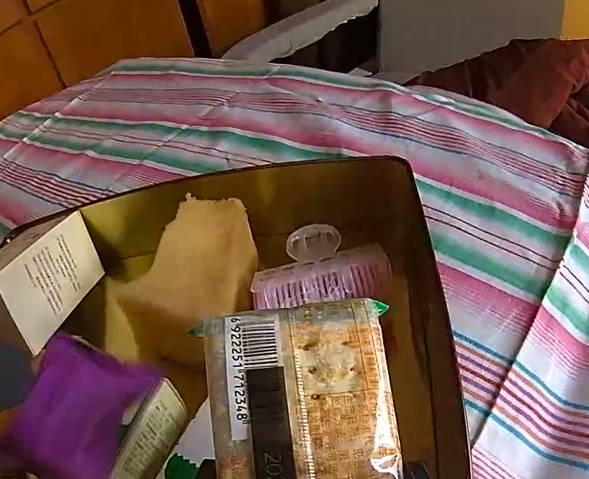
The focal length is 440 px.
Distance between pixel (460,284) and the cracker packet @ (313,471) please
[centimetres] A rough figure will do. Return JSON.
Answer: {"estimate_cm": 16}
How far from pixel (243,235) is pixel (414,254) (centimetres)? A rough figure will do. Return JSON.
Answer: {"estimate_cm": 8}
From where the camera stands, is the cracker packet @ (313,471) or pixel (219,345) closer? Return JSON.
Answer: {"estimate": "cracker packet @ (313,471)"}
